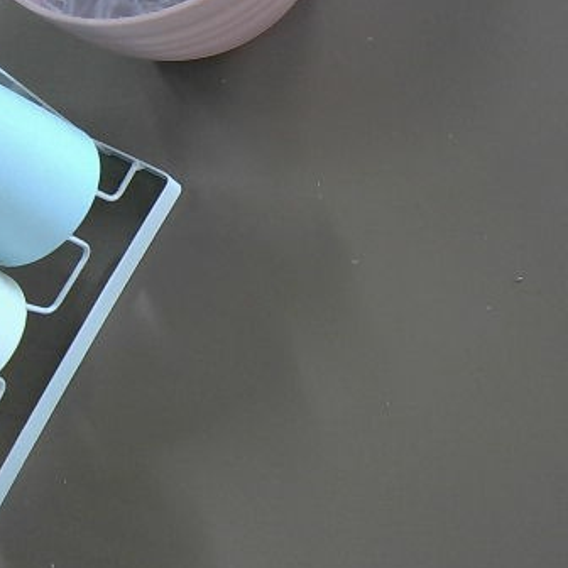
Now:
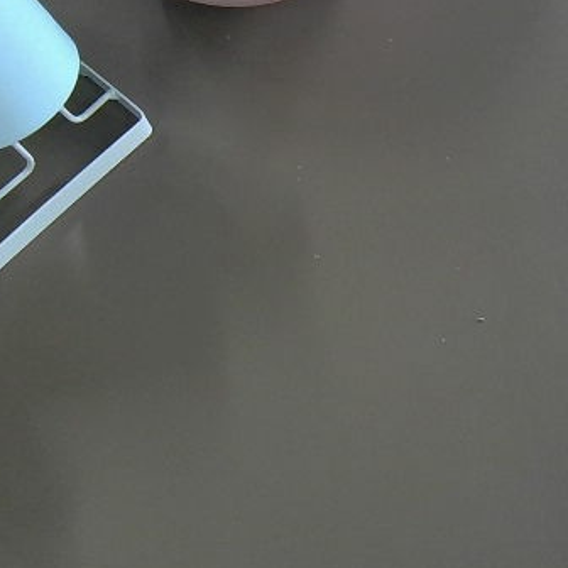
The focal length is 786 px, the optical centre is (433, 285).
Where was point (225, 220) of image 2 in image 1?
[266, 251]
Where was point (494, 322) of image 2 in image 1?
[532, 278]
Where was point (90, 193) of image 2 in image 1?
[144, 260]
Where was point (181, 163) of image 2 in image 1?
[214, 210]
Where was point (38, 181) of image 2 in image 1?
[97, 262]
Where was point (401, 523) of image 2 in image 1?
[493, 482]
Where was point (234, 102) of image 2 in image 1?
[244, 141]
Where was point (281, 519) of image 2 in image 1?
[386, 505]
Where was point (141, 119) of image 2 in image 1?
[168, 180]
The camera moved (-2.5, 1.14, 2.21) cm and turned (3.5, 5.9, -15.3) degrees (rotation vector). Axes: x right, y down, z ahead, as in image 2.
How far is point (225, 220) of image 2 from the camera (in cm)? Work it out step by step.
In image 1: (266, 251)
Lens distortion: small
Corrected for the turn = (266, 251) rotated by (-3.5, -5.9, 15.3) degrees = (190, 243)
Parallax in x = 190 - 225 = -35 px
Pixels from centre = 190 - 433 = -243 px
Depth = (focal length * move right - pixels from centre * move ahead) / parallax = (786 * (-2.5) - (-243) * 2.21) / (-35) = (-1965 - (-537.03)) / (-35) = -1427.97 / (-35) = 40.8 cm
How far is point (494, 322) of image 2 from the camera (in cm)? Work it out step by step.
In image 1: (532, 278)
Lens distortion: small
Corrected for the turn = (532, 278) rotated by (-3.5, -5.9, 15.3) degrees = (444, 341)
Parallax in x = 444 - 494 = -50 px
Pixels from centre = 444 - 433 = 11 px
Depth = (focal length * move right - pixels from centre * move ahead) / parallax = (786 * (-2.5) - 11 * 2.21) / (-50) = (-1965 - 24.31) / (-50) = -1989.31 / (-50) = 39.8 cm
